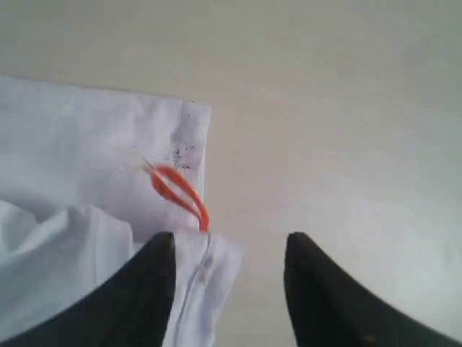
How far is it from the fingertips to the white cloth at (76, 144)? -> 18cm
